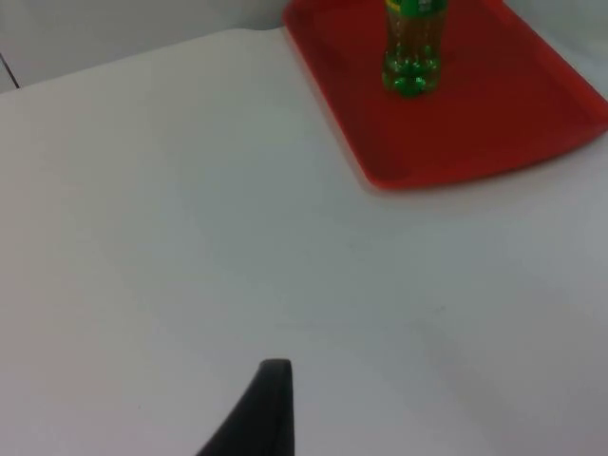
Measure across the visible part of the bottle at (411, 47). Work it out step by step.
True span ≈ 5.2 cm
Endpoints: (387, 47), (438, 48)
Apparent span = √((438 − 387)² + (48 − 47)²) = 51 px
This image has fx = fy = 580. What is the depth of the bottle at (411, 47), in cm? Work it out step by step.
Depth = focal length × true span / apparent span = 580 × 5.2 / 51 = 59.1 cm
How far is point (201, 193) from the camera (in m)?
0.558
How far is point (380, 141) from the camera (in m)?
0.584
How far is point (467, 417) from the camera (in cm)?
40.3
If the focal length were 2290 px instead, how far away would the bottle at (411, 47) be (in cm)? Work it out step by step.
Depth = focal length × true span / apparent span = 2290 × 5.2 / 51 = 233.5 cm
